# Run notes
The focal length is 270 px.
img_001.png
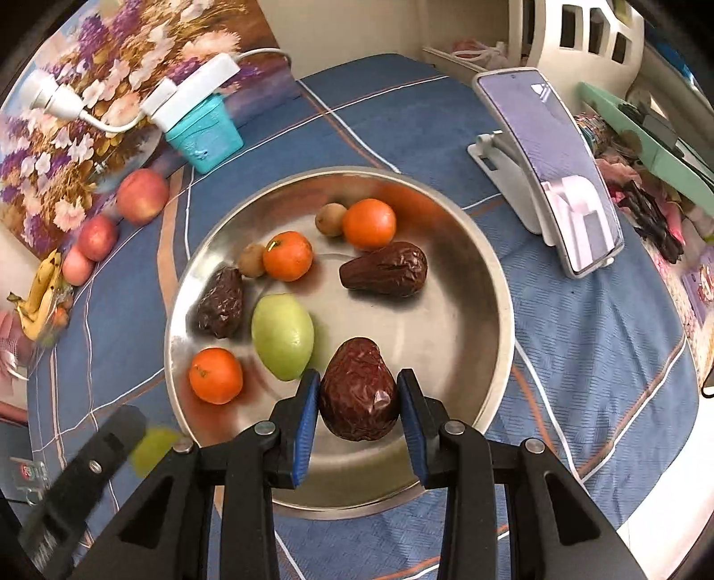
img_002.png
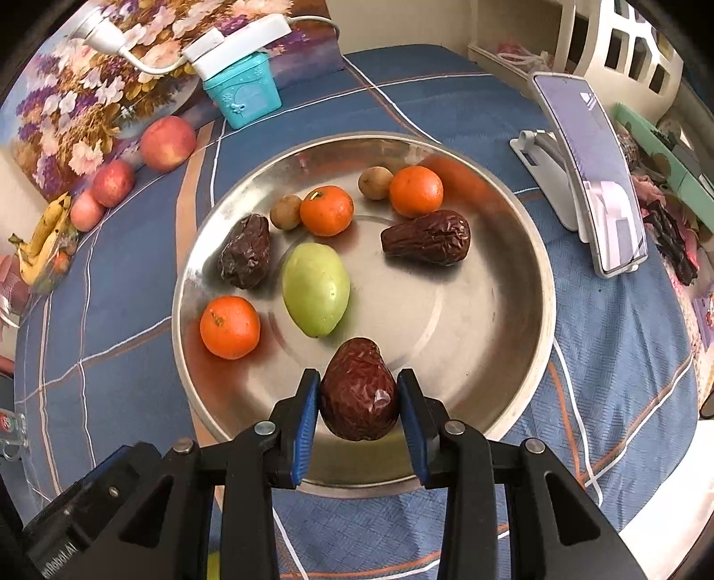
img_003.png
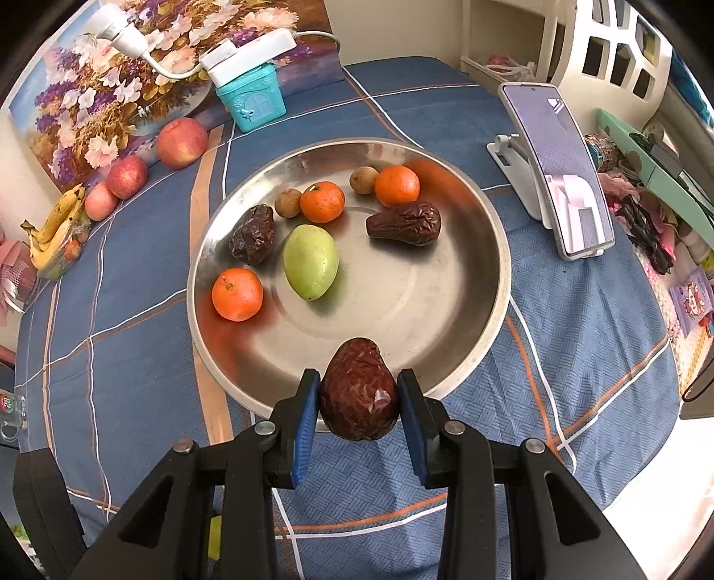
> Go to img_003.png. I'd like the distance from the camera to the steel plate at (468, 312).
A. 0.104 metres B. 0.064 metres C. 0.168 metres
C.
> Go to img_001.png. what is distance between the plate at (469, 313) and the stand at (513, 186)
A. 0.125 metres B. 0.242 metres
A.
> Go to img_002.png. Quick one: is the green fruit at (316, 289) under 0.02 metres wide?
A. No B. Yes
A.
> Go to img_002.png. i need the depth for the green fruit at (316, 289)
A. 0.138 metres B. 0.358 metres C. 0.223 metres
A.
